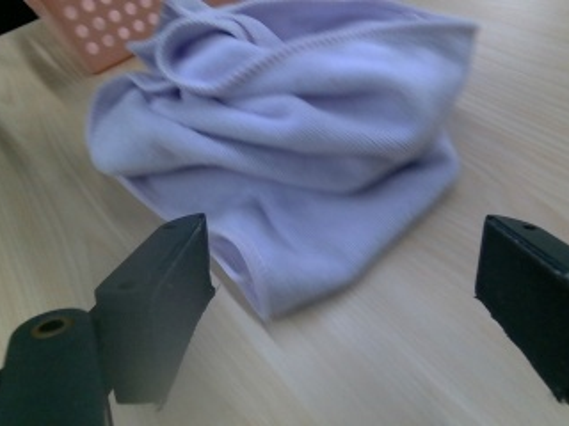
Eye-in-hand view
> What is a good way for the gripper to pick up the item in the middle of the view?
Pinch a raised fold of the cloth between the jaws and lift it gently.
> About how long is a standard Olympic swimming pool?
50 metres
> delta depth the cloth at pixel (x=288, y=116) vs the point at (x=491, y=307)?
approximately 9.0 cm
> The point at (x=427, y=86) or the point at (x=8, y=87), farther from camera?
the point at (x=8, y=87)
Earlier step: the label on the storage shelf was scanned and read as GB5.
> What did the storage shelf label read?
GB5
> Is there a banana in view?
No, there is no banana in view.
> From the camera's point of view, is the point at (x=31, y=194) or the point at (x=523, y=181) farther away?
the point at (x=31, y=194)
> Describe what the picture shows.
A crumpled lavender cloth lies on a light wood-grain surface between two dark gripper jaws, with part of a pinkish-orange object with pale dots at the top left.
